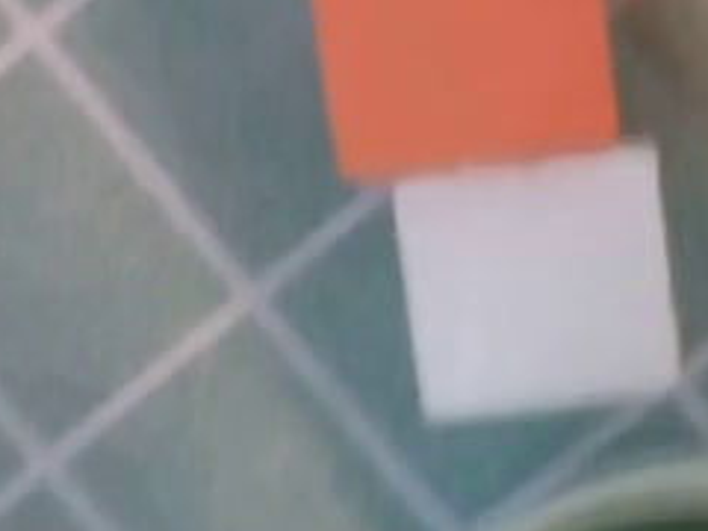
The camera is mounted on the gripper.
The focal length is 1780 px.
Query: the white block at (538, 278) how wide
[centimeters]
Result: 3.4
